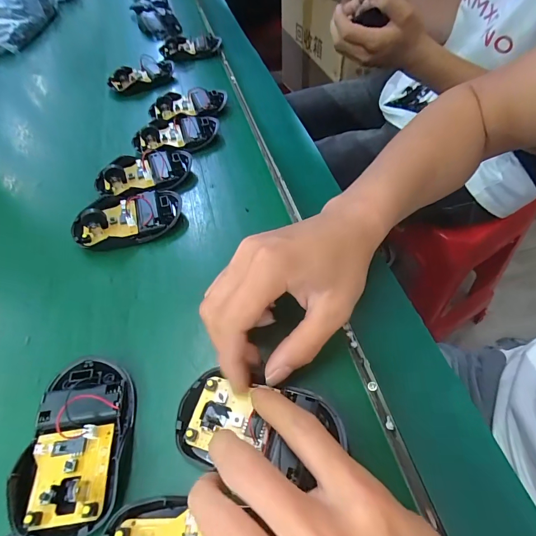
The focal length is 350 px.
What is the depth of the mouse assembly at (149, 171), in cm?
35.1
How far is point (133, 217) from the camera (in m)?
0.302
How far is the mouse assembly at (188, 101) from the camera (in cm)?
42.7
